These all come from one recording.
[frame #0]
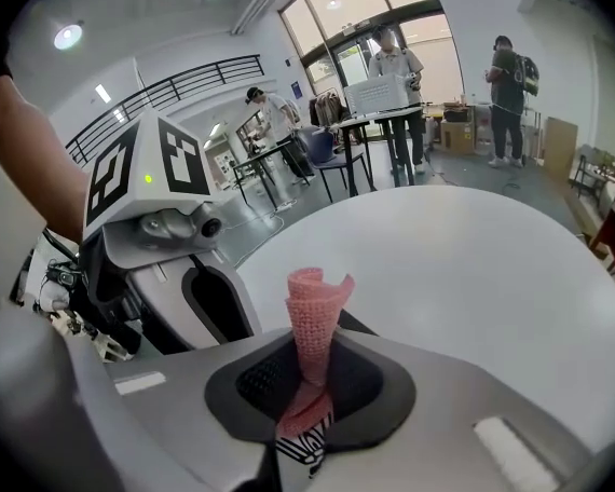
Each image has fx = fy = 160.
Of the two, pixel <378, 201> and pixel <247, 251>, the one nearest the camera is pixel <378, 201>.
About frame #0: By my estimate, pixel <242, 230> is 2.2m from the camera.
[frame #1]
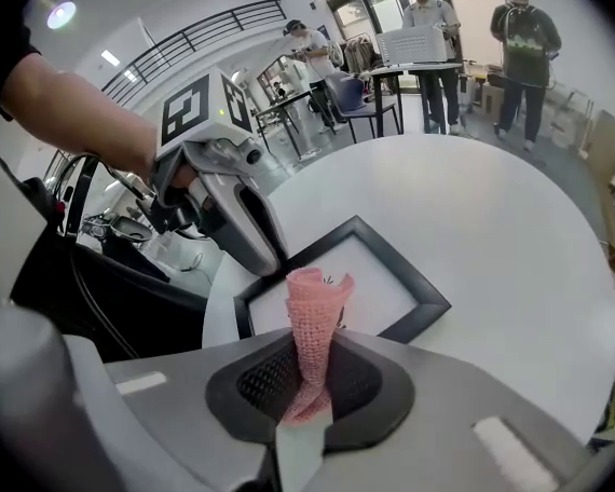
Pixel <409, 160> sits 0.2m from the camera.
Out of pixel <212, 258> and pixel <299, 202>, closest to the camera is pixel <299, 202>.
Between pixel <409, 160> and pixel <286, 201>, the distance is 0.2m.
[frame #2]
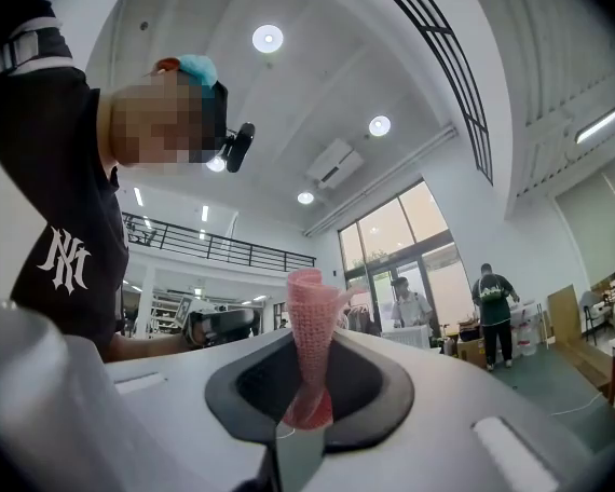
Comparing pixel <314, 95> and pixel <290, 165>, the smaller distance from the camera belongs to pixel <314, 95>.
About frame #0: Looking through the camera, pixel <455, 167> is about 1.5m away.
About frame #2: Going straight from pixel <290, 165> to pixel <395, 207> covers 3.6m.
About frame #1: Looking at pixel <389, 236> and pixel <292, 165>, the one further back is pixel <292, 165>.
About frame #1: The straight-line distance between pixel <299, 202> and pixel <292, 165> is 2.1m.
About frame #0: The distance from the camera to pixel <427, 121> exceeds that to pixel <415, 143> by 0.3m.
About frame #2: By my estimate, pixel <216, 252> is 4.6m from the camera.
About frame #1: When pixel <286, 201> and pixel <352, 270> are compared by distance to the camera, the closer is pixel <352, 270>.
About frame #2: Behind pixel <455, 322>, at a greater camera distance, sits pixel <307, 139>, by 1.8m.
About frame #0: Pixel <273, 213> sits 2.2m from the camera.
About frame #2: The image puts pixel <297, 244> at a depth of 6.3m.
